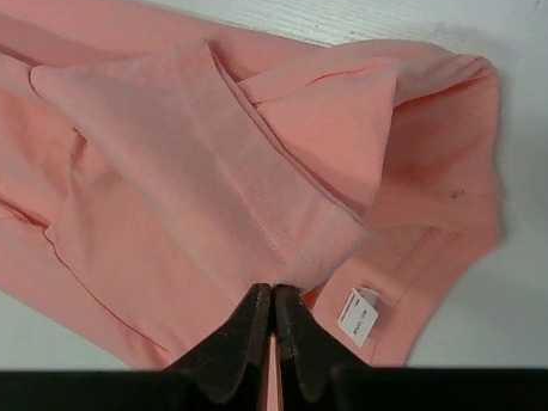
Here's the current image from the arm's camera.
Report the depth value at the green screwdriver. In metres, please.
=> No green screwdriver in this image
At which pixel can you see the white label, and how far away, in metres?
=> (359, 317), 0.270 metres
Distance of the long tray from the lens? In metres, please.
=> Not in view
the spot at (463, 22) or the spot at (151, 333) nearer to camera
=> spot at (463, 22)
